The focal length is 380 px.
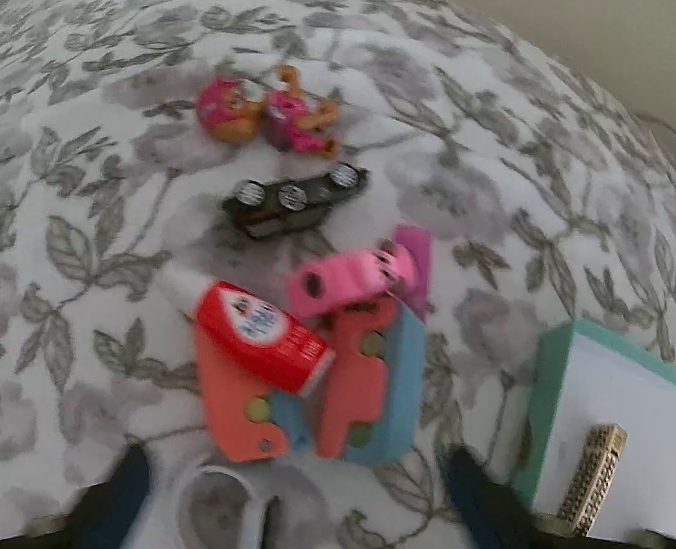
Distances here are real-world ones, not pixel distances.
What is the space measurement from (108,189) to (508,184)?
0.24 meters

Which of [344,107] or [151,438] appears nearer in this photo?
[151,438]

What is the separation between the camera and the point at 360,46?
0.840 feet

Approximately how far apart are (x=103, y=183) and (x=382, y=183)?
164 millimetres

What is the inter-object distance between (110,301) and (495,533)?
19.0 cm

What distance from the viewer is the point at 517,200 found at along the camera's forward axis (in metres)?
0.21

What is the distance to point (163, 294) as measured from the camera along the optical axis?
0.563 feet

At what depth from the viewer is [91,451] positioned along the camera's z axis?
138mm

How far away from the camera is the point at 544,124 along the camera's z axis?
0.25 meters

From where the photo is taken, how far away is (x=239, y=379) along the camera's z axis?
0.468 feet

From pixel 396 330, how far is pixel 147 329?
116mm

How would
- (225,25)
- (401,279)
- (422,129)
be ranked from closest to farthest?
(401,279) < (422,129) < (225,25)

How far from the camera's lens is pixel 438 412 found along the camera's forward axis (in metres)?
0.17

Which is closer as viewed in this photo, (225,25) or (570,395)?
(570,395)

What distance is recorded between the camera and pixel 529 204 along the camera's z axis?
210 millimetres

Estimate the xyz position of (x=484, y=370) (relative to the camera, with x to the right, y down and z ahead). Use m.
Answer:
(0.075, 0.046, 0.176)

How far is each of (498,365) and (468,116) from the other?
6.65 inches

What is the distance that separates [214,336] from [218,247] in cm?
6.5

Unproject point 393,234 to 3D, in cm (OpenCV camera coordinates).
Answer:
(2.9, -2.1, 19.7)

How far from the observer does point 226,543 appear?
0.13m

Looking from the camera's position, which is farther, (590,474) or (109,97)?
(109,97)

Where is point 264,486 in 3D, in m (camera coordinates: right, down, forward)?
(-0.031, 0.093, 0.145)

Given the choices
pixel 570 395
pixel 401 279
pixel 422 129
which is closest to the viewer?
pixel 401 279
